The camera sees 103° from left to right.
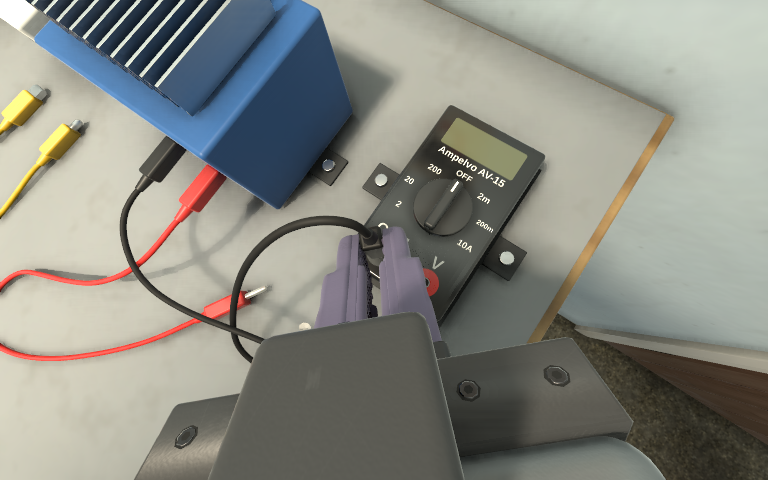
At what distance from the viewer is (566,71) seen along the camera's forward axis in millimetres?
237

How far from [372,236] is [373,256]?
0.030 m

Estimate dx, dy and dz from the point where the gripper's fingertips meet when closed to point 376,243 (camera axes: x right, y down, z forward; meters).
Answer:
(0.000, -0.006, -0.015)

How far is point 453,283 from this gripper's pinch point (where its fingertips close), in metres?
0.054

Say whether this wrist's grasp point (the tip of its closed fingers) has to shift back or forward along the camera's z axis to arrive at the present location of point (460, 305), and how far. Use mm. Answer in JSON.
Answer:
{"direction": "forward", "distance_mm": 53}

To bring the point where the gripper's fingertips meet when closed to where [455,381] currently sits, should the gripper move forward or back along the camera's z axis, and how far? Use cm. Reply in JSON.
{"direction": "back", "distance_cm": 9.3}

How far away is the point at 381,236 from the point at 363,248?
10 millimetres

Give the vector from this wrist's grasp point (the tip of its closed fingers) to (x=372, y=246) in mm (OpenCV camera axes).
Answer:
(-1, -4, -15)

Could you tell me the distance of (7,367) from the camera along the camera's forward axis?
0.236 m

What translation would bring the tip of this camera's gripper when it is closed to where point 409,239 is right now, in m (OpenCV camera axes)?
(0.019, -0.008, 0.031)

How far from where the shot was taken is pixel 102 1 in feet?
0.490

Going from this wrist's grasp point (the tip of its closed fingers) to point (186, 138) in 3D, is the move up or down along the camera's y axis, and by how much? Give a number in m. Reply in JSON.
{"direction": "up", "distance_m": 0.058}

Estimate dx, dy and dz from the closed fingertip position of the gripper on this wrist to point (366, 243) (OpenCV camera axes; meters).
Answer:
(-0.004, -0.006, -0.016)

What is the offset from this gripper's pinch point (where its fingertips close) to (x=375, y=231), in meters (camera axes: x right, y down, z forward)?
(0.000, -0.011, -0.014)

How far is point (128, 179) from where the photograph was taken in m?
0.258

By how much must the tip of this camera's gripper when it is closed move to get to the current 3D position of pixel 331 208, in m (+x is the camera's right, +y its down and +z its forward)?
(-0.036, -0.031, 0.077)

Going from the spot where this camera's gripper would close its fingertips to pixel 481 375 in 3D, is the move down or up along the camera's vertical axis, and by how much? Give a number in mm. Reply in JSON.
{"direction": "down", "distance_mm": 21}

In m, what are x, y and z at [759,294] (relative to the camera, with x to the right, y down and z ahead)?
(0.408, 0.059, 0.337)

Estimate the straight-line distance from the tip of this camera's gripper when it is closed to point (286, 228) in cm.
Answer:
5.3
